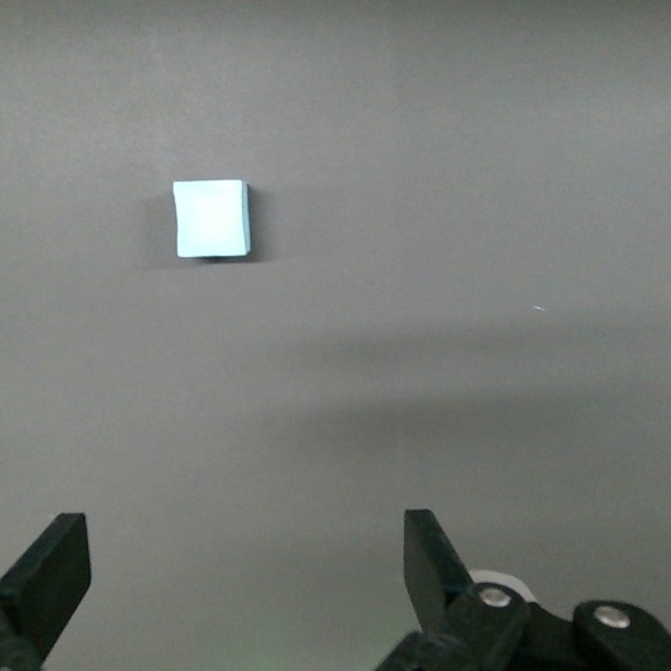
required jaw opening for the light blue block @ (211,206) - 0.06 m
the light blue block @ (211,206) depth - 0.46 m
